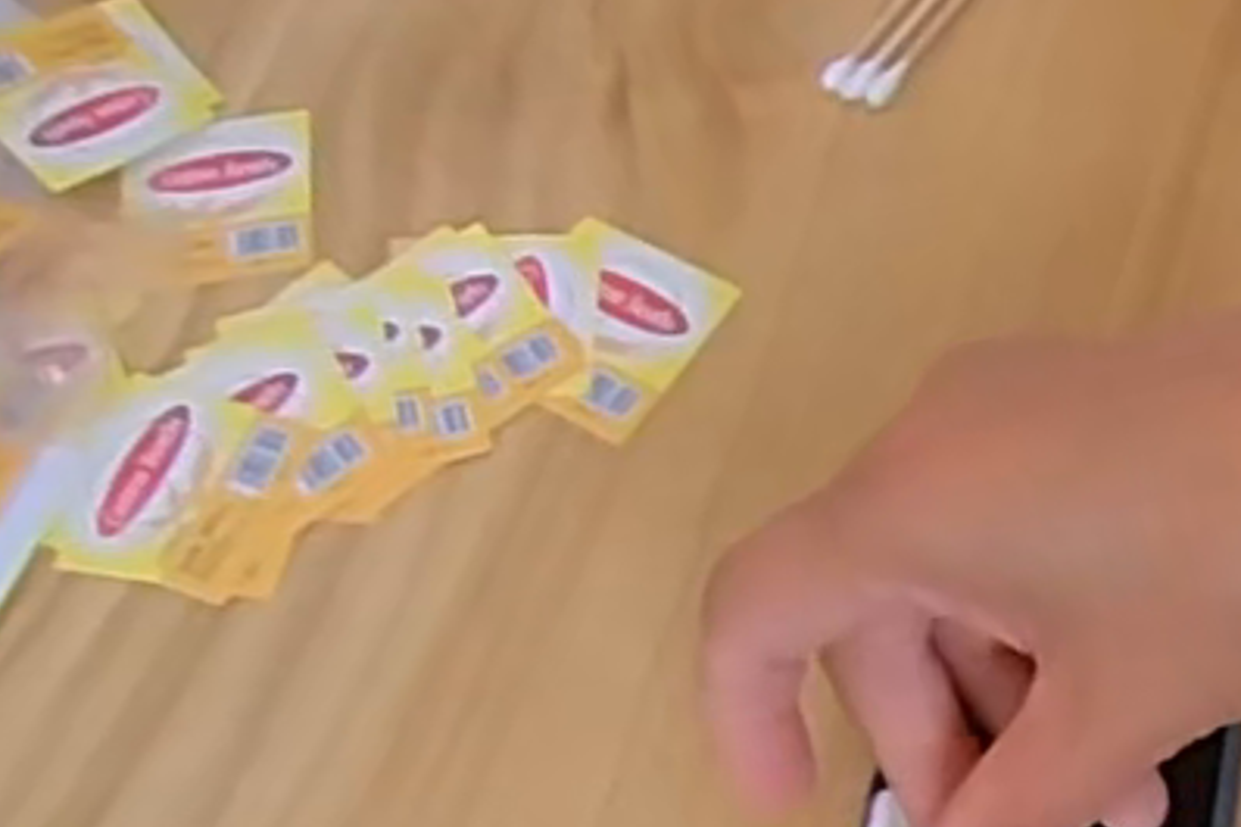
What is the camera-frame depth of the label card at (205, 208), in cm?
40.5
